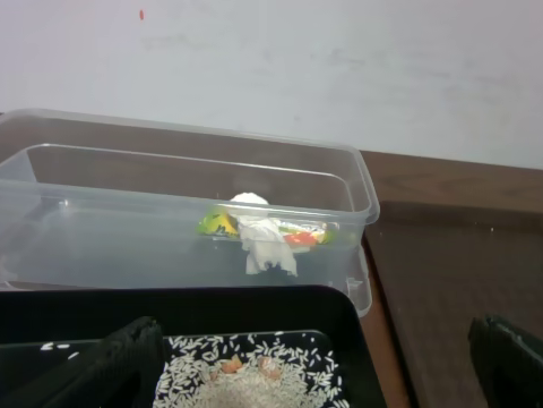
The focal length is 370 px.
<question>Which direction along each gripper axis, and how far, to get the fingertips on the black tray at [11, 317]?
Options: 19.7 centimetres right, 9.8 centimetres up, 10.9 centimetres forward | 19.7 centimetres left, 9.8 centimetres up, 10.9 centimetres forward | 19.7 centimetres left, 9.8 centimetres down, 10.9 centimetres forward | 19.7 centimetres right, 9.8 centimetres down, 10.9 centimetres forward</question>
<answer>19.7 centimetres left, 9.8 centimetres down, 10.9 centimetres forward</answer>
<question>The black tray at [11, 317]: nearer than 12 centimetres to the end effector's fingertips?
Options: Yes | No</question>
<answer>No</answer>
